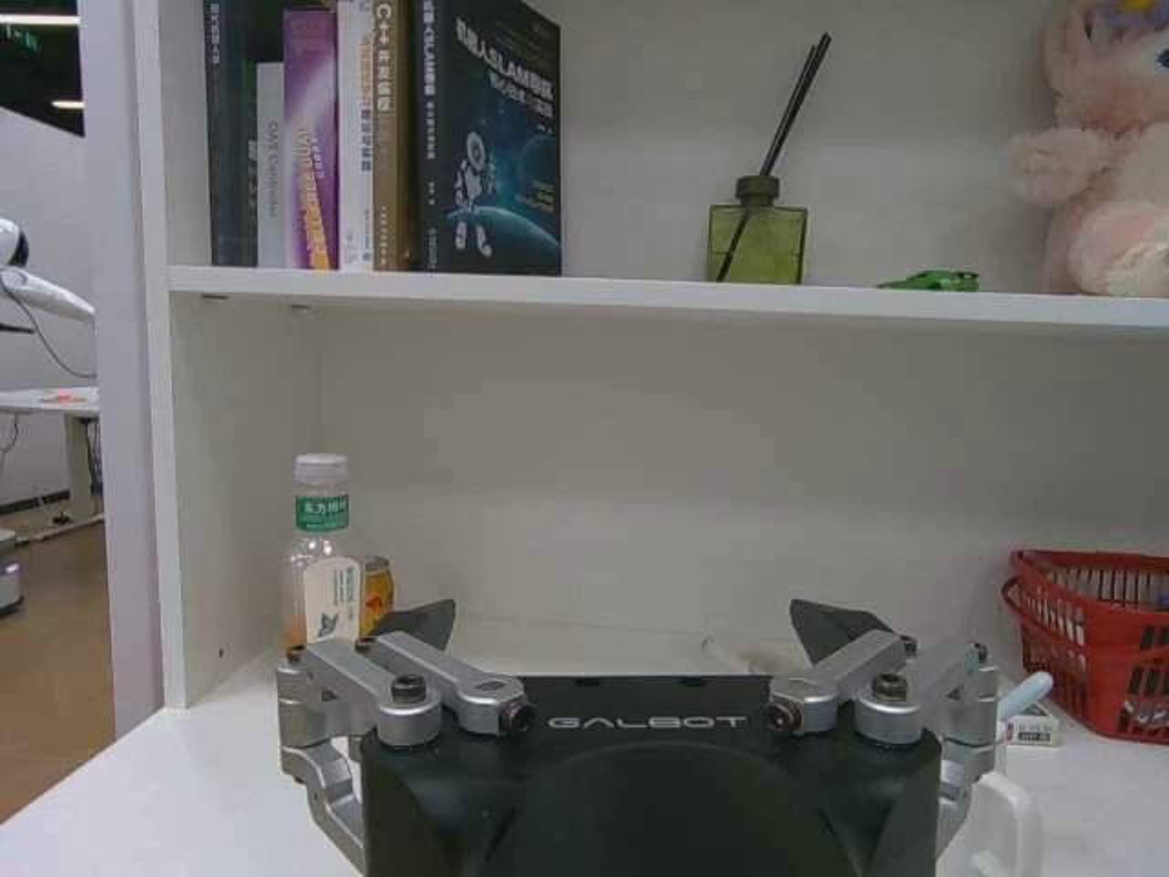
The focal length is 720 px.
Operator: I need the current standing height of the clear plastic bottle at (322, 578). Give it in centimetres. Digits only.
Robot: 19.7
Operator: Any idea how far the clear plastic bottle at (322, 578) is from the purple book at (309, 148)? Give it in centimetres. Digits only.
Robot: 33.9
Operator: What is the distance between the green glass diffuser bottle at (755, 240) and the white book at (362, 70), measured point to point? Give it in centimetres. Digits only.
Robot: 36.3
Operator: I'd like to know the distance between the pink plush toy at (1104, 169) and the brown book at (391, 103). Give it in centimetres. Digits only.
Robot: 57.0
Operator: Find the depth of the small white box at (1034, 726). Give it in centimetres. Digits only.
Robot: 56.6
